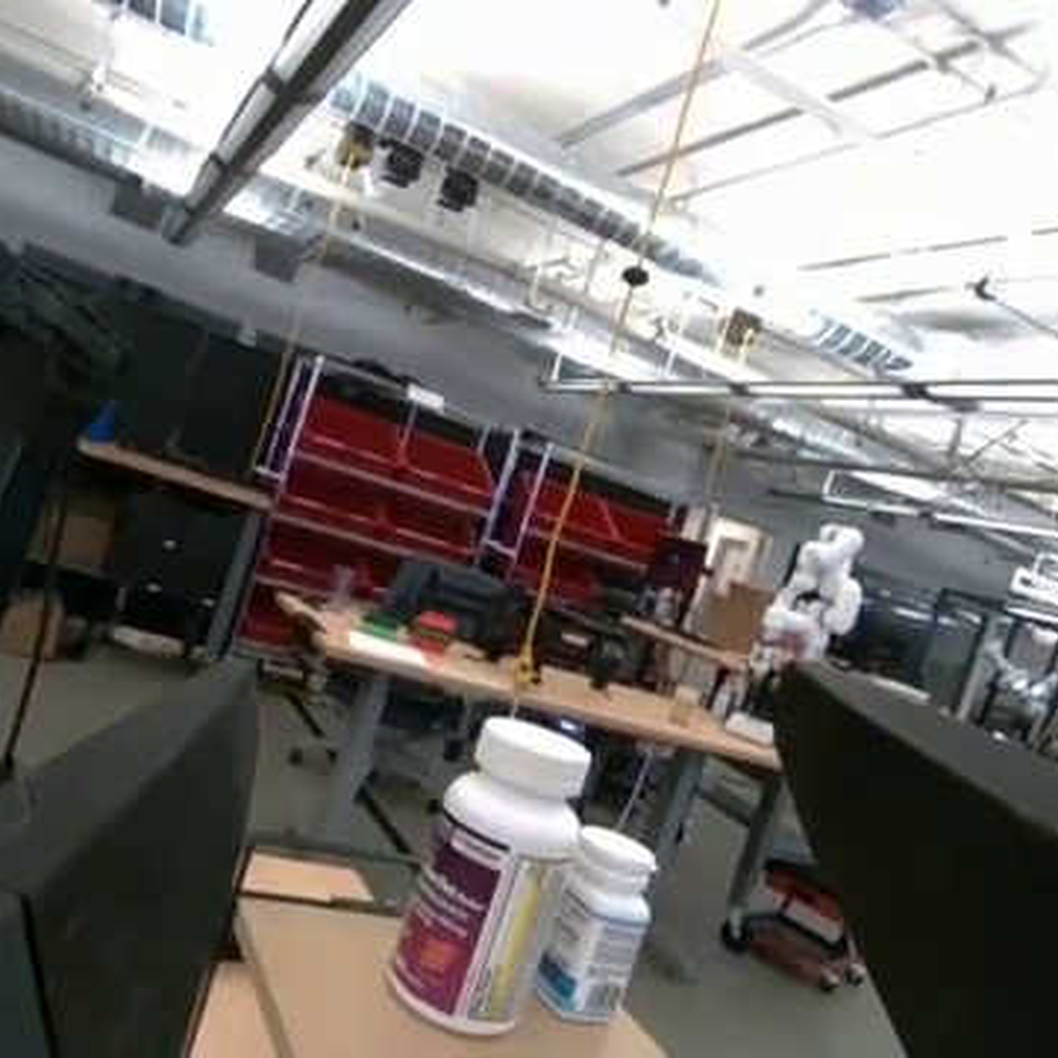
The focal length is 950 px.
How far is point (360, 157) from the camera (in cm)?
432.6
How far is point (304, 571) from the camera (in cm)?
436.1
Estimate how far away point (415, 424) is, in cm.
461.4
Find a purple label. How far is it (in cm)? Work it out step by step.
Location: (451, 906)
Opposite edges: (421, 1000), (472, 834)
Size in pixels = √((472 - 421)² + (1000 - 834)²) = 174 px
True size ≈ 7.7 cm
Distance = focal length · true size / size in pixels = 950 · 7.7 / 174 = 42.0 cm
